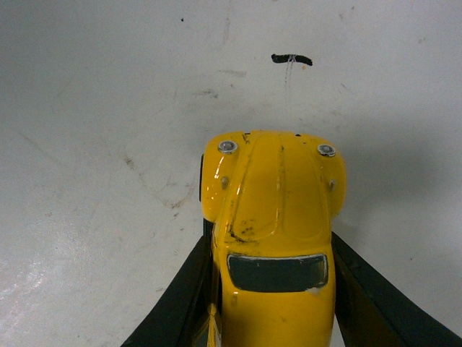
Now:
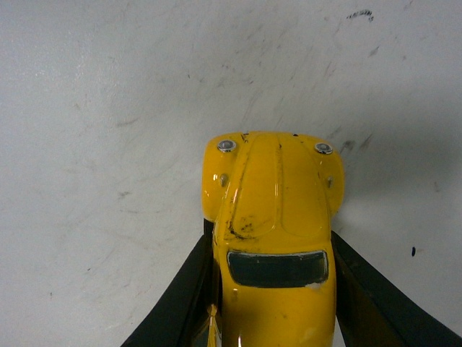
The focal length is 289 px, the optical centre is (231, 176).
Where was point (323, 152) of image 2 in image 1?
moved
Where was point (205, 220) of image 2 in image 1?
moved
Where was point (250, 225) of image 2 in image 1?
moved
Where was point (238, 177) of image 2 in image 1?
moved
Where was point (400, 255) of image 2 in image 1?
out of view
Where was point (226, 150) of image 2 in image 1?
moved
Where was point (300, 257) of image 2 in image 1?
moved
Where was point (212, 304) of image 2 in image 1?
on the gripper
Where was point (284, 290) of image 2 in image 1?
moved
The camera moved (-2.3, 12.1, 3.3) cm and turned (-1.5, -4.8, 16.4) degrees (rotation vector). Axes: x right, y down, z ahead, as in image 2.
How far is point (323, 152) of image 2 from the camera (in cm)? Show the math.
Match in image 1: it moved, so can't triangulate
Estimated depth ~ 8.6 cm
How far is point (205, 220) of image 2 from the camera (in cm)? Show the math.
Match in image 1: it moved, so can't triangulate
Estimated depth ~ 10.5 cm
